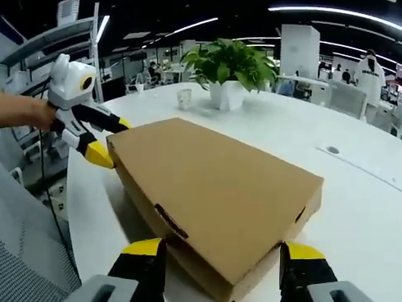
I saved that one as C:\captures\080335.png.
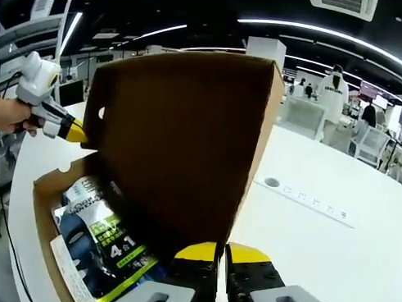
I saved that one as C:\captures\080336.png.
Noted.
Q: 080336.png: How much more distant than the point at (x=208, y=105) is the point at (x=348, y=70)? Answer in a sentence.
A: The point at (x=348, y=70) is farther by 371.5 centimeters.
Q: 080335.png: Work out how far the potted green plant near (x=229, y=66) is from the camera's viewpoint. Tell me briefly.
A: 57.1 centimeters or so.
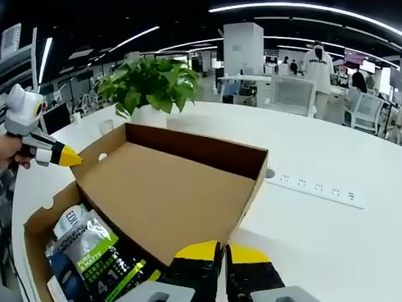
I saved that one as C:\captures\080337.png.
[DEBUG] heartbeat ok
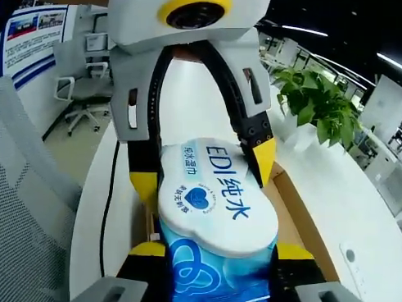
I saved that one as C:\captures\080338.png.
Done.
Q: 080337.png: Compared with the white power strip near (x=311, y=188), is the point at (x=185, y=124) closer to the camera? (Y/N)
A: N
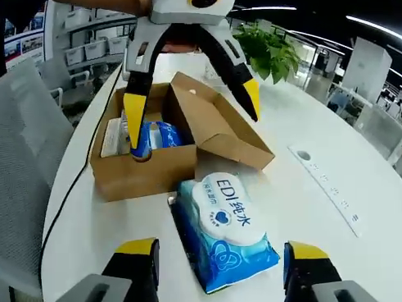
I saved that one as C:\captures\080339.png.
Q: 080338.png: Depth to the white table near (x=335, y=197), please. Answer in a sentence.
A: Its depth is about 42.2 centimeters.
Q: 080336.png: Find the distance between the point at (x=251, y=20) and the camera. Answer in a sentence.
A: The depth is 320.0 centimeters.
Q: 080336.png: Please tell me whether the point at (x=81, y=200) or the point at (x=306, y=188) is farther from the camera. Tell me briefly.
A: The point at (x=306, y=188), I'd say.
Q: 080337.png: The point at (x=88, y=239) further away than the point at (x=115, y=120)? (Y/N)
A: N
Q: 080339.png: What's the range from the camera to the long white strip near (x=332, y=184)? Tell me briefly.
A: Approximately 31.9 centimeters.
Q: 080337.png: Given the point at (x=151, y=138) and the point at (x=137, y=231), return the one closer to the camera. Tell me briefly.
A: The point at (x=137, y=231), it seems.
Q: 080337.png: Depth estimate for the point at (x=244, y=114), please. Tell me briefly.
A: Somewhere near 80.9 centimeters.
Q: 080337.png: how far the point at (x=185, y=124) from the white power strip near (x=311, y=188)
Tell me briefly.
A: Somewhere around 54.3 centimeters.
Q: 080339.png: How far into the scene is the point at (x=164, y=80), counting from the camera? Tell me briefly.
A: Depth: 75.2 centimeters.
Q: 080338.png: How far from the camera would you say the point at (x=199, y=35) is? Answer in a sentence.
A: That's 8.0 centimeters.
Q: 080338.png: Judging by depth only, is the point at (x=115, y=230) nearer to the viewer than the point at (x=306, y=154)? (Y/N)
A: Y
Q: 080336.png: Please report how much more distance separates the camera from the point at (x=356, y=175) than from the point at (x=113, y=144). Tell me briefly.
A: by 22.7 centimeters
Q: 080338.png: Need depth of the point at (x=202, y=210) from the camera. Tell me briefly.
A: Roughly 9.2 centimeters from the viewpoint.
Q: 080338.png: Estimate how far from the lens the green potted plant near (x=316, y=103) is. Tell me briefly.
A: Approximately 43.5 centimeters.
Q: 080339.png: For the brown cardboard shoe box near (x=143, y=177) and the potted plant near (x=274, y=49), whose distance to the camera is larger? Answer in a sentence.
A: The potted plant sits farther back.
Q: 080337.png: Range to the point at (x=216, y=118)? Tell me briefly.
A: Roughly 77.5 centimeters.
